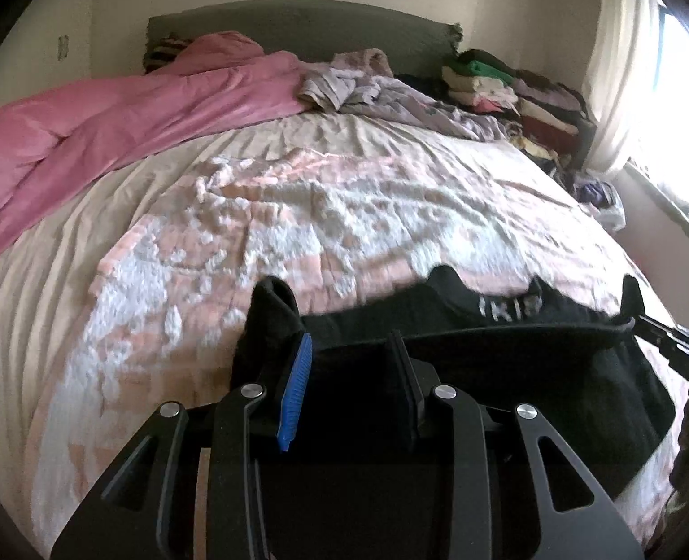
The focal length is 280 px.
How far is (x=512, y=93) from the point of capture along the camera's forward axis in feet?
3.688

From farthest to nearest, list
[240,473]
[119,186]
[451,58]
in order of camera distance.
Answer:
[451,58], [119,186], [240,473]

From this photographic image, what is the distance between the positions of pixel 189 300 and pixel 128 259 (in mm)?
99

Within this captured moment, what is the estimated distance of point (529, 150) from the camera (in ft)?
4.007

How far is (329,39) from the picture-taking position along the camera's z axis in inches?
46.21

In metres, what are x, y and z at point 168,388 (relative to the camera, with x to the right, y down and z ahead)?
(-0.113, 0.070, 0.142)

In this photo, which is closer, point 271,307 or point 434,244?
point 271,307

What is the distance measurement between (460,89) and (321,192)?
159.3 cm

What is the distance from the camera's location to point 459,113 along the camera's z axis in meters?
0.721

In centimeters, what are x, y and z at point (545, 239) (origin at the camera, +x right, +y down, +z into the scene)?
(32.1, -6.2, 35.6)

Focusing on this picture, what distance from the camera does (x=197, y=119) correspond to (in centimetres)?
47.2

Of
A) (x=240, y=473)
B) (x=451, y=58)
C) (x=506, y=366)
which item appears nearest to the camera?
(x=240, y=473)

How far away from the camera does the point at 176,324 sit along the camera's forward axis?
0.174 m

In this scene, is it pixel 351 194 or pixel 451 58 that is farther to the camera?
pixel 451 58

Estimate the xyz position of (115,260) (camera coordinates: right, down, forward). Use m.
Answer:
(-0.227, -0.017, 0.205)

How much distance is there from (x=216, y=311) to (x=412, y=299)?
146 millimetres

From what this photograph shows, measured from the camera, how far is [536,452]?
0.150 ft

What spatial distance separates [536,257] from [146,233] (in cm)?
48.4

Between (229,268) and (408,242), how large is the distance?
0.178 metres

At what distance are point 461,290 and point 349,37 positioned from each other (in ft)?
5.731

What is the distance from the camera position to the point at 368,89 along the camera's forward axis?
721 millimetres

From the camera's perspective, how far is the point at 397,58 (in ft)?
4.259

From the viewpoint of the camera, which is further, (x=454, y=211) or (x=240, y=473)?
(x=454, y=211)
